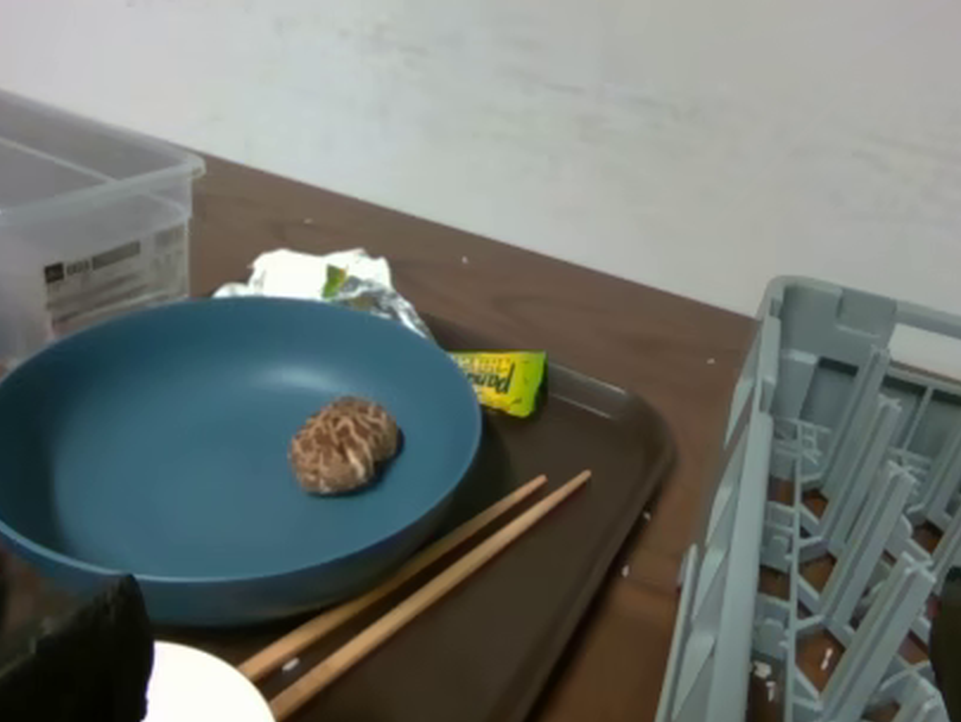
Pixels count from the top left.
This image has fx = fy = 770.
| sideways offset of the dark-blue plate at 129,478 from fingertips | left: 186 millimeters |
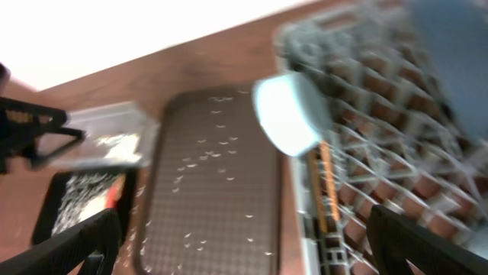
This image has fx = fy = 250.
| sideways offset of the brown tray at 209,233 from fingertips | left: 62 millimeters |
